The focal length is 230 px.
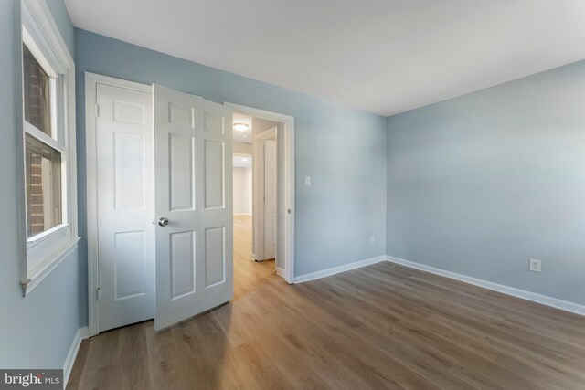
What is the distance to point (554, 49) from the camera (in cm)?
204

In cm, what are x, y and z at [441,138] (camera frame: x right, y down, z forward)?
(210, -80, 328)

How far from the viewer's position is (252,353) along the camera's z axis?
1.72 m

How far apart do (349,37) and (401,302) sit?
2619mm

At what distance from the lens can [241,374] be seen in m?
1.52

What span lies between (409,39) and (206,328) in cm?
299

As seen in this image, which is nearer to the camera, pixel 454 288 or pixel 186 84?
pixel 186 84

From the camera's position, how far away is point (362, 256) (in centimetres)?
370

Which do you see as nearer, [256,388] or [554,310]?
[256,388]

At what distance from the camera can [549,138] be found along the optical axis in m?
2.43

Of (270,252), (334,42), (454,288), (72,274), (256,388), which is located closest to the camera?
(256,388)

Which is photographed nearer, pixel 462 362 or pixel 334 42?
pixel 462 362

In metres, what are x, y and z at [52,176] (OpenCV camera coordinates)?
(-1.59, -0.12, 1.54)

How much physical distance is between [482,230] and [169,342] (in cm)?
359

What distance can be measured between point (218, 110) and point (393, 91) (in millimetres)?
2175

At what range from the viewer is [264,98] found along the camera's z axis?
272 cm

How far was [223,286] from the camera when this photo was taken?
240 cm

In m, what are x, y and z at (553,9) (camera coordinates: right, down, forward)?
(1.78, -1.27, 1.58)

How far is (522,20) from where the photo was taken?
168 cm

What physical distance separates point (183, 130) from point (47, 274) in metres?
1.34

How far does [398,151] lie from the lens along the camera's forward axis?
3816 millimetres

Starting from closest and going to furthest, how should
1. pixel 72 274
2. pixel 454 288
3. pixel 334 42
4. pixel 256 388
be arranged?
pixel 256 388, pixel 72 274, pixel 334 42, pixel 454 288

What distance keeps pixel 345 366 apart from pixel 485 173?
9.19ft
